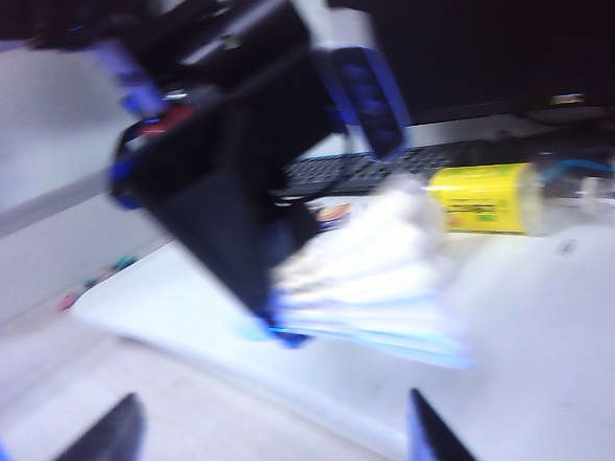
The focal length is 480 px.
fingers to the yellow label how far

38.0 cm.

